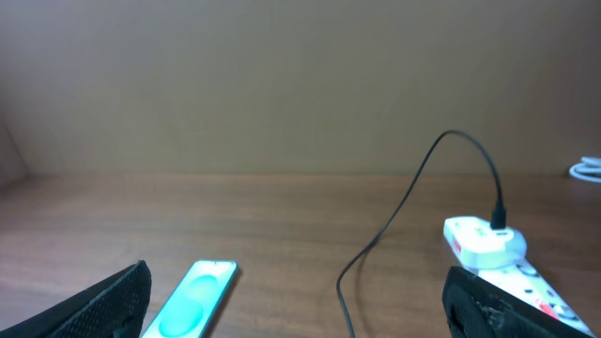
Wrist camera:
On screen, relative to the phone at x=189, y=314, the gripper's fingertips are higher.
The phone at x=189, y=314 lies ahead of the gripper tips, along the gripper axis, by 17.6 centimeters.
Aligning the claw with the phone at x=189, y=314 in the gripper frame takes 12.6 centimeters to the left and 22.8 centimeters down.
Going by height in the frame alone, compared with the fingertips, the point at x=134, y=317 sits lower.
